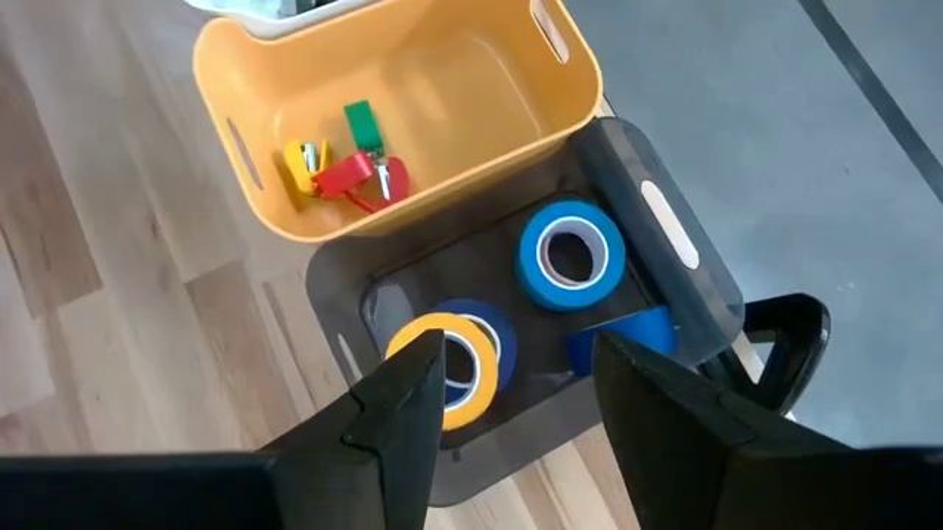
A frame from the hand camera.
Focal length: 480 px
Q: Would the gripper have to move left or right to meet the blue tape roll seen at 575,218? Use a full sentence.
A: In this image, the blue tape roll seen at 575,218 sits on the gripper's right.
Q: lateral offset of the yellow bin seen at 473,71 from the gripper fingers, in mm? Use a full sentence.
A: The left-right offset of the yellow bin seen at 473,71 with respect to the end effector is 16 millimeters to the left.
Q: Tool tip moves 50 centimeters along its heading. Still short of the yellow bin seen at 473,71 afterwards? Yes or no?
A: no
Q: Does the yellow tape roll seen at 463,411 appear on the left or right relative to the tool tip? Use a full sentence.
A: To bring the tool in line with the yellow tape roll seen at 463,411, nudge it left.
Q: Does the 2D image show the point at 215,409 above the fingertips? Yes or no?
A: No.
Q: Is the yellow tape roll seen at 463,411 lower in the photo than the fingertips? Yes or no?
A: Yes.
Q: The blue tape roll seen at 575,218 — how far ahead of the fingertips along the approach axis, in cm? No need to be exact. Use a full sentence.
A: The gripper's remaining advance to be level with the blue tape roll seen at 575,218 is 17 centimeters.
